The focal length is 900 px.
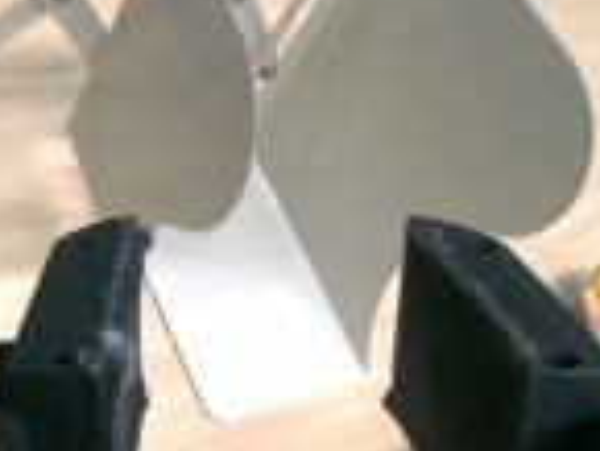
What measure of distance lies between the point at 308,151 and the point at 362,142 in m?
0.04

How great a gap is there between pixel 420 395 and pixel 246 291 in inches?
12.43

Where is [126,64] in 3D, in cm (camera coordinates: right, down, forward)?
(-6.7, -6.1, 33.6)

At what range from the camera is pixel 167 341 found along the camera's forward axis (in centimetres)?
37.9

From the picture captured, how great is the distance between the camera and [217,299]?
0.40 meters

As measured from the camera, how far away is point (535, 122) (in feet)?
1.07

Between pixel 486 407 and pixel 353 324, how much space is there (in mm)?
338

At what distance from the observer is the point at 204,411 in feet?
1.21

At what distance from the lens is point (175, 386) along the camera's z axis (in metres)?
0.37

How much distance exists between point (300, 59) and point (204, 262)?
4.06 inches

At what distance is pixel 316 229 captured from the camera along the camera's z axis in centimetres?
43.1

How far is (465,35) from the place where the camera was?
0.34 metres

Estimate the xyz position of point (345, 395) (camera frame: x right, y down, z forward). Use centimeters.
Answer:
(1.9, 7.6, 40.7)

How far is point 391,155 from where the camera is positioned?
38.4 cm

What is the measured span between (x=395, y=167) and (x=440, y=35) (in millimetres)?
60

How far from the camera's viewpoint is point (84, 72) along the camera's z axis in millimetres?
439

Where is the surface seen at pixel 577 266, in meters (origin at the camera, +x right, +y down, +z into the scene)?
(0.156, 0.024, 0.536)

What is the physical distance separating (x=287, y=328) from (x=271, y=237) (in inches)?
1.93
